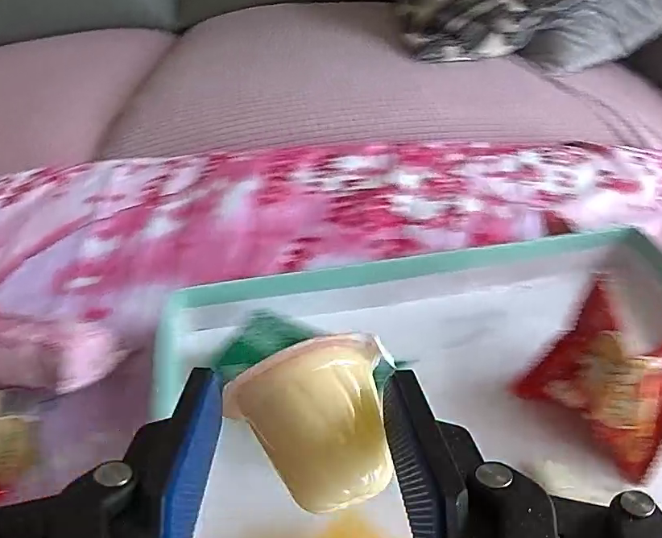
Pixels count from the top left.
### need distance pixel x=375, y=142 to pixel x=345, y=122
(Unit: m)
approximately 0.041 m

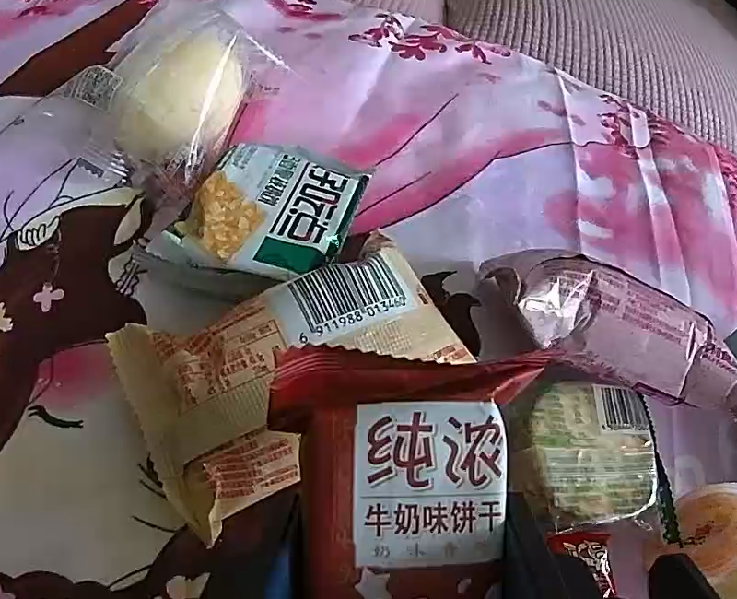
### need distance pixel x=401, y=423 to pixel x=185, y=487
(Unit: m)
approximately 0.070 m

